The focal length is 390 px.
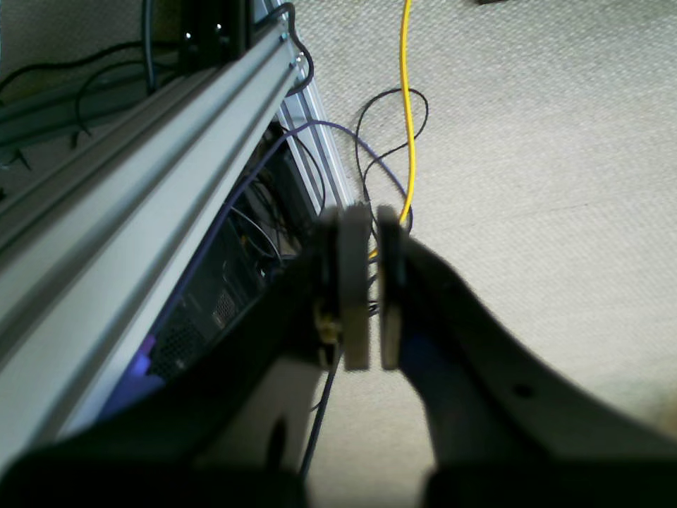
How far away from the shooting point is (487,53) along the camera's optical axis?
54.1 cm

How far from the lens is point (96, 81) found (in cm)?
60.5

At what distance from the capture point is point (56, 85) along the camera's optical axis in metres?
0.625

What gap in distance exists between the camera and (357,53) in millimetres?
567

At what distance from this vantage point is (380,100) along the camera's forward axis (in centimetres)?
60.4

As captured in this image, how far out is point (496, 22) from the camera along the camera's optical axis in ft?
1.700

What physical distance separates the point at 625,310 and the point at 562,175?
0.400 metres

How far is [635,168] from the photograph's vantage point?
0.616m

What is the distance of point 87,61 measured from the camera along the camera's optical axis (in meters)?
0.604

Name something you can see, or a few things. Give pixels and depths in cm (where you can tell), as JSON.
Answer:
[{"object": "yellow cable", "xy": [407, 105]}, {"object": "grey frame rail", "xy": [93, 232], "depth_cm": 17.6}, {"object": "beige carpet", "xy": [587, 176], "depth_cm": 63.3}]

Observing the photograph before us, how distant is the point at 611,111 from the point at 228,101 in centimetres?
58.2

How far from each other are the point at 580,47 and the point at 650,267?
479mm

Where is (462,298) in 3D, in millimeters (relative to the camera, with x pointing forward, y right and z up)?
(80, 26, -10)

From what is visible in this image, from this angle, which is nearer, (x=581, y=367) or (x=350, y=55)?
(x=350, y=55)

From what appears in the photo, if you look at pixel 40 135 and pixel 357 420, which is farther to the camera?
pixel 357 420

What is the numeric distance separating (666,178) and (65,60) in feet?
3.233

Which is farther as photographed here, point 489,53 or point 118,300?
point 489,53

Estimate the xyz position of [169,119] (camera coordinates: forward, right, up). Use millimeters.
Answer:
(236, -99, 79)
